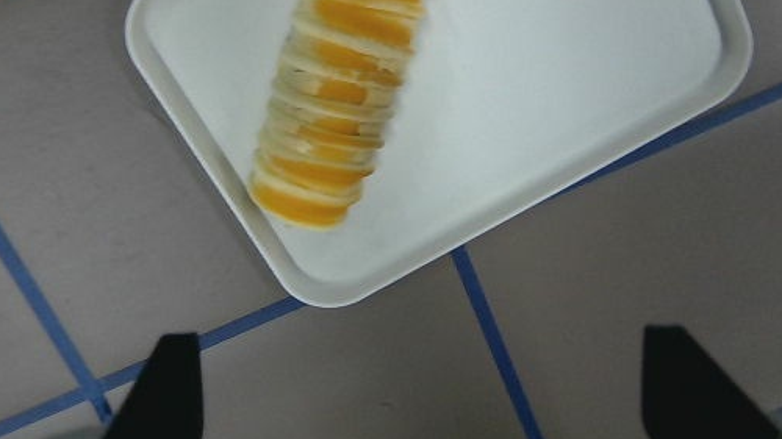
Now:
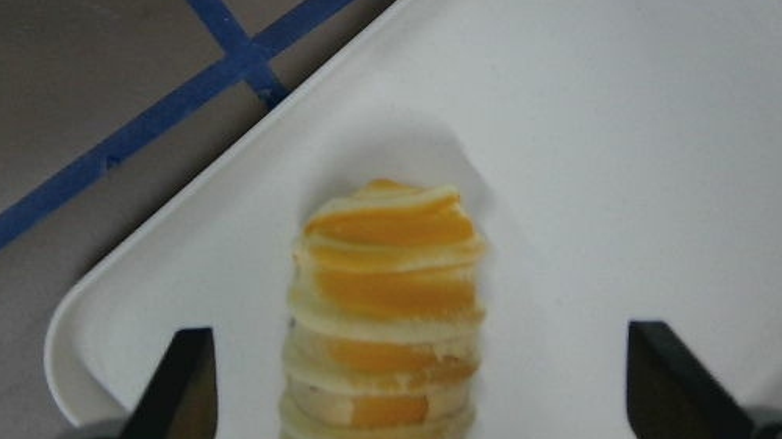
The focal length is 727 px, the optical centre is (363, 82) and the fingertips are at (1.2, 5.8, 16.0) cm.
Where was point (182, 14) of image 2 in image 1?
out of view
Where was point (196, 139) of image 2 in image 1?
out of view
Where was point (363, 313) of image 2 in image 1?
[339, 28]
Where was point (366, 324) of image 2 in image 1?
[340, 34]
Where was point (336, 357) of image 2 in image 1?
[316, 51]
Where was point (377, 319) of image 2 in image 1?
[347, 33]
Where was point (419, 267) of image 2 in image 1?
[381, 9]
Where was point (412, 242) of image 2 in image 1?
out of view
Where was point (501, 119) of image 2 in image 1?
out of view
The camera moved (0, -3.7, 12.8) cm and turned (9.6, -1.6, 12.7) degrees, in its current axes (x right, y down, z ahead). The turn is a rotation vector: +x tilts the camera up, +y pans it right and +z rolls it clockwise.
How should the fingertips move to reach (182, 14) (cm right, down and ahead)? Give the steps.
In image 1: out of view, so can't triangulate
Depth ≈ 25.2 cm
Right of the camera = (x − centre x) × depth / focal length = (182 − 363) × 25.2 / 727 = -6.3 cm
Down from the camera = (y − centre y) × depth / focal length = (14 − 82) × 25.2 / 727 = -2.4 cm
Offset = (right, down, depth) − fingertips = (-6.3, -2.4, 25.2) − (1.2, 5.8, 16.0) = (-7.5, -8.2, 9.2) cm
Would closing now pinch that exact spot? no
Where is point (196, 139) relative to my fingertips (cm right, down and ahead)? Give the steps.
In image 1: out of view, so can't triangulate
Depth ≈ 25.6 cm
Right of the camera = (x − centre x) × depth / focal length = (196 − 363) × 25.6 / 727 = -5.9 cm
Down from the camera = (y − centre y) × depth / focal length = (139 − 82) × 25.6 / 727 = 2.0 cm
Offset = (right, down, depth) − fingertips = (-5.9, 2.0, 25.6) − (1.2, 5.8, 16.0) = (-7.1, -3.8, 9.6) cm
Would closing now pinch that exact spot? no
